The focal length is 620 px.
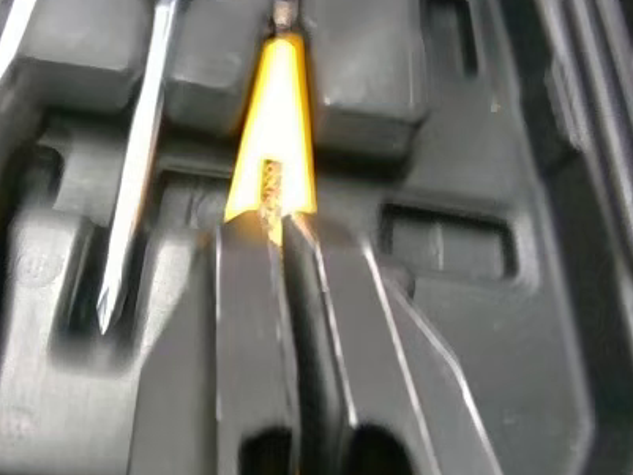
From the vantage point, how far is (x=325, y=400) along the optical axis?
6.1cm

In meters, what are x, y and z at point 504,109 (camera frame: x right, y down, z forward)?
(0.040, -0.028, 0.140)

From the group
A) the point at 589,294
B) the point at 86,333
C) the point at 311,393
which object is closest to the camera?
the point at 311,393

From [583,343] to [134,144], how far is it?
0.291 ft

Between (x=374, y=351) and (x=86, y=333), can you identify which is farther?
(x=86, y=333)

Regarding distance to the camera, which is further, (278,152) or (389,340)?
(278,152)

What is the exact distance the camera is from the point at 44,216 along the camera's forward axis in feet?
0.318

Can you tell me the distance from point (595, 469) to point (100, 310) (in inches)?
3.24

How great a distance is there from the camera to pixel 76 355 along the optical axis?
0.282 feet

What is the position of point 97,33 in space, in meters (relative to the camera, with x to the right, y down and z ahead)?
(-0.042, -0.040, 0.115)

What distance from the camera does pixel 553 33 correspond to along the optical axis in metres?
0.147

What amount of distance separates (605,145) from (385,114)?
0.047 meters

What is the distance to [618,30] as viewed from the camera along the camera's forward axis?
15.0cm

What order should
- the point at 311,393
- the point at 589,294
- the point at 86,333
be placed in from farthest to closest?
the point at 589,294 > the point at 86,333 > the point at 311,393

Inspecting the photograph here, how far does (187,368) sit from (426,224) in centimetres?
7.2

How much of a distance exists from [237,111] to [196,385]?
69mm

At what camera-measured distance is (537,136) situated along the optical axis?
138 mm

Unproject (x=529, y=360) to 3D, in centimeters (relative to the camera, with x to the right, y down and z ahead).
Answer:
(3.6, 2.1, 11.2)

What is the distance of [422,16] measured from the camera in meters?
0.154

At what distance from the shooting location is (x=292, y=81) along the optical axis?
12.2 cm

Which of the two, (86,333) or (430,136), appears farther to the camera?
(430,136)

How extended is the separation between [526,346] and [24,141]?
0.096 m

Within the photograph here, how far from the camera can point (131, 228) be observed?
10.2 cm
